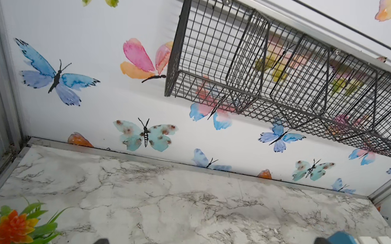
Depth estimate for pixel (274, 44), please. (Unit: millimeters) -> 395
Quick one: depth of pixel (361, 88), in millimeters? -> 467
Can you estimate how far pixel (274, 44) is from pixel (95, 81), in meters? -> 0.368
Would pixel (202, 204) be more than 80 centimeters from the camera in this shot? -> no
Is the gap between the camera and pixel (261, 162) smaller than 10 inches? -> no
